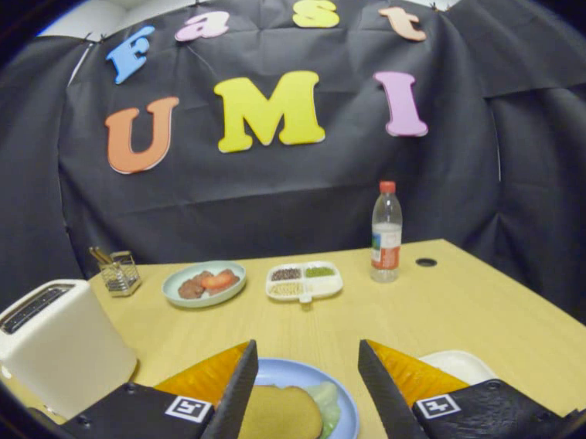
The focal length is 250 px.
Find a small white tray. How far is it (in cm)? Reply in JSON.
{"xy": [302, 287], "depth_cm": 48.7}
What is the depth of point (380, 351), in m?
0.123
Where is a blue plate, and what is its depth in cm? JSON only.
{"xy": [281, 372], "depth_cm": 25.0}
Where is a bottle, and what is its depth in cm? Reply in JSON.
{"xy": [388, 217], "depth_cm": 45.5}
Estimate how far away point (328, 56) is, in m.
0.670
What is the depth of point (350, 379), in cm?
25.4
